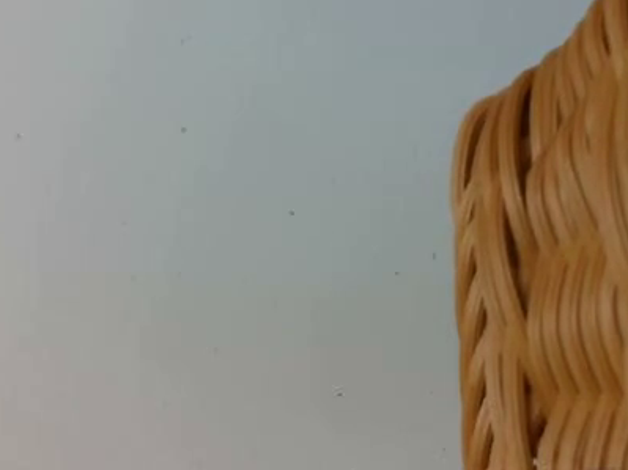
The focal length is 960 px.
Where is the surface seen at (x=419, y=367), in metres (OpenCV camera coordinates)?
(0.037, 0.047, 0.338)

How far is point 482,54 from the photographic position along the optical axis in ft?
1.308

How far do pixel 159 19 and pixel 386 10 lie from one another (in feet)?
0.300

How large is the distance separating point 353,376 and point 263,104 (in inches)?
4.44

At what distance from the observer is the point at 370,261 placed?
1.158 feet

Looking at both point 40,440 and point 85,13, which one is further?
point 85,13

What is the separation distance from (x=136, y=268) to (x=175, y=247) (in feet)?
0.052

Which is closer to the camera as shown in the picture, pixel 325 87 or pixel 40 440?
pixel 40 440

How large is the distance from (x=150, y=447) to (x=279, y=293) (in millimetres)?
71

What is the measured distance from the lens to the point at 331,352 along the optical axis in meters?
0.332

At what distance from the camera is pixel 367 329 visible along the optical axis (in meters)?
0.340

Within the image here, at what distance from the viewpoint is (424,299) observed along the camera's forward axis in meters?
0.351

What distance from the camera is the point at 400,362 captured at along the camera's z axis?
33.7 centimetres

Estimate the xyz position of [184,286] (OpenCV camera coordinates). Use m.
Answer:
(-0.044, 0.018, 0.329)

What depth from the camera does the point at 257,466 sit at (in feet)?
1.005

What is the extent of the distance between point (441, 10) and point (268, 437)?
0.637ft

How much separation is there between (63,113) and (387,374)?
14.8 centimetres

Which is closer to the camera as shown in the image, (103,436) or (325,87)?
(103,436)

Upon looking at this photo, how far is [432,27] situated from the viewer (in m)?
0.398

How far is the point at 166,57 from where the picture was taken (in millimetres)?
371

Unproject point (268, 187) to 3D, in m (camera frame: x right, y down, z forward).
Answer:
(-0.017, -0.017, 0.356)
